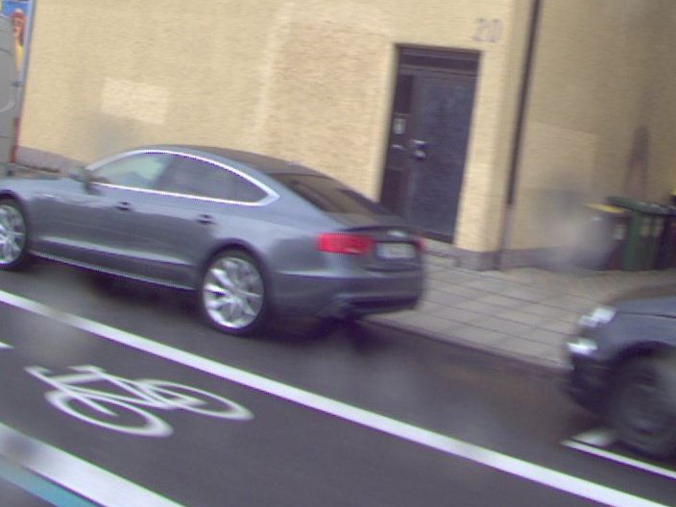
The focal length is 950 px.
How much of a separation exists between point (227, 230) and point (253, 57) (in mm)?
7193

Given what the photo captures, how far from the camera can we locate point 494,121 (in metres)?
11.8

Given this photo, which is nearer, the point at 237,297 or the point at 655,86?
the point at 237,297

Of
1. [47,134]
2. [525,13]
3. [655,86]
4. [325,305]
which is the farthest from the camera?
[47,134]

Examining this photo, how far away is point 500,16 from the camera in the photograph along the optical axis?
11.6 meters

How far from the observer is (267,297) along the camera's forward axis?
7440 mm

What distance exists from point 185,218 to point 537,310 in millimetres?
4143

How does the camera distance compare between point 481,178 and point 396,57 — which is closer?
point 481,178

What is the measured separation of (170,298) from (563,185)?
22.1 ft

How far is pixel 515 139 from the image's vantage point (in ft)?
39.7

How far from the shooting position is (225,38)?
14.6 metres

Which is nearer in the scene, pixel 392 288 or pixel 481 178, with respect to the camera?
pixel 392 288

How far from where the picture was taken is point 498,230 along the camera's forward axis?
1215cm

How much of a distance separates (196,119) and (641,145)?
24.2 ft

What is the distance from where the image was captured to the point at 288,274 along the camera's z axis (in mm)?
7359

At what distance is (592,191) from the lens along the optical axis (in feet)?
47.1

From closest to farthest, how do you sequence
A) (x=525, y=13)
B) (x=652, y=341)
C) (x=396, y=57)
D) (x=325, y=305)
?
(x=652, y=341) < (x=325, y=305) < (x=525, y=13) < (x=396, y=57)

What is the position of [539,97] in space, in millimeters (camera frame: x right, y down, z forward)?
(2707, -2018, 12485)

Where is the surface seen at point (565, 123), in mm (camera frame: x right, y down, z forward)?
(3248, -1779, 13264)

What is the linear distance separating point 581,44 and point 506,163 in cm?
245

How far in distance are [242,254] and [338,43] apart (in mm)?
6353

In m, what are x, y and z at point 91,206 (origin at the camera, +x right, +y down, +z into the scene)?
(-2.17, -0.41, 8.55)

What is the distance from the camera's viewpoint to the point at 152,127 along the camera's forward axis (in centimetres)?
1572
